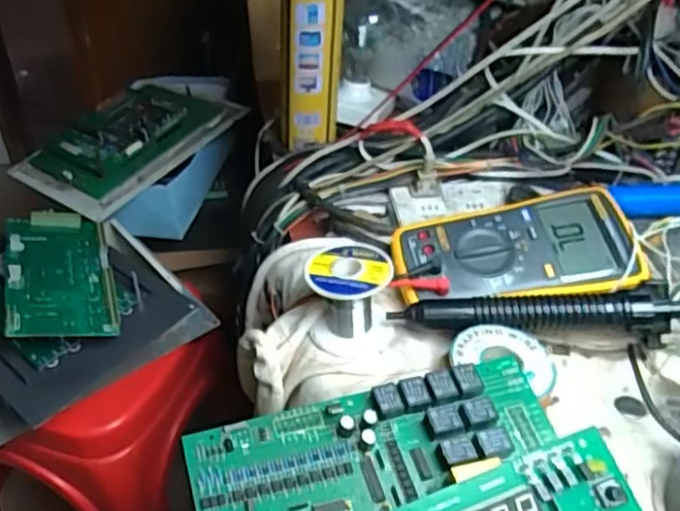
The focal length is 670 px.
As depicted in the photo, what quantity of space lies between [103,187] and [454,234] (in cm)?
49.5

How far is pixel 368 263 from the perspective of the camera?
51.8 centimetres

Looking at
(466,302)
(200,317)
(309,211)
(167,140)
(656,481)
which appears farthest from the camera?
(167,140)

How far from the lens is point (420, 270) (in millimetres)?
553

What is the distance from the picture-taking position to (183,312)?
74.9 cm

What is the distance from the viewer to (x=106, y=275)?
0.736m

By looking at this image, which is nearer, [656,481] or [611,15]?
[656,481]

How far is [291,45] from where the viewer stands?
698 mm

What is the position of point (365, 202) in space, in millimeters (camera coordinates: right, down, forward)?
(18, -54, 695)

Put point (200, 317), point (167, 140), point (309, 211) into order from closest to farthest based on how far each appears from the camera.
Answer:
point (309, 211), point (200, 317), point (167, 140)

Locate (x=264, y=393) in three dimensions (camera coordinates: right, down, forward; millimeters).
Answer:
(-66, 112, 542)

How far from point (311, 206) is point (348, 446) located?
0.964 ft

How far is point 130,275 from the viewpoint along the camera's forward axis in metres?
0.767

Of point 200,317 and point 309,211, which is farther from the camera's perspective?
point 200,317

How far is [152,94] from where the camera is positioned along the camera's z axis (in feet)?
3.228

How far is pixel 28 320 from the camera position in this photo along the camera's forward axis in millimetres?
639

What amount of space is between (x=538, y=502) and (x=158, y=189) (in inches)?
25.82

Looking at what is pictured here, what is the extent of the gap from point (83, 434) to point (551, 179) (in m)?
0.547

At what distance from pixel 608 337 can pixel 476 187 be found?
0.220 meters

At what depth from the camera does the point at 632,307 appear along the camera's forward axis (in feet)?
1.685

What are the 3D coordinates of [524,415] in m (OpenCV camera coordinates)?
(0.110, 0.101, 0.459)

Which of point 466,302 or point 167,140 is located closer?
point 466,302

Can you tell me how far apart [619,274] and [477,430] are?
0.195 meters
